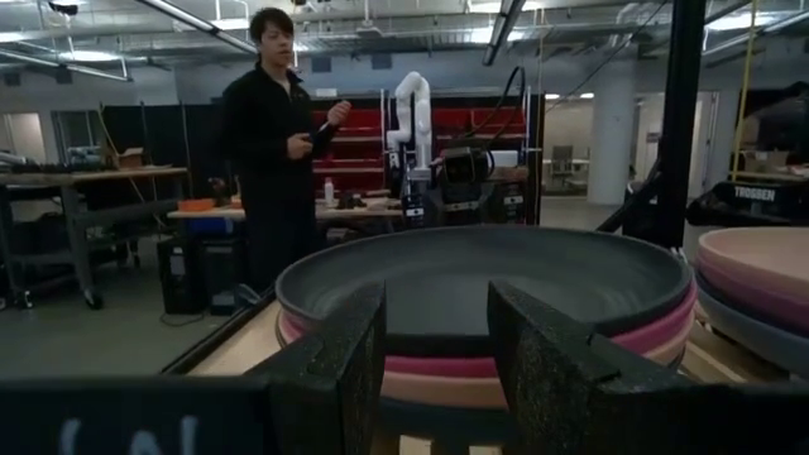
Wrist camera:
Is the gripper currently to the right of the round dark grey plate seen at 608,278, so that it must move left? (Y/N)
N
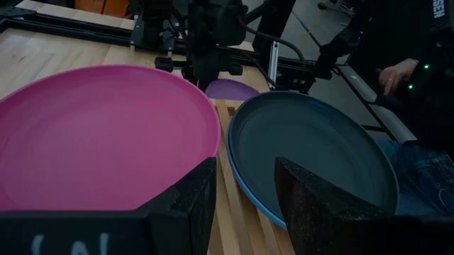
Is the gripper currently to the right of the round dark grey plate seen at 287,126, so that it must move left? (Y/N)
N
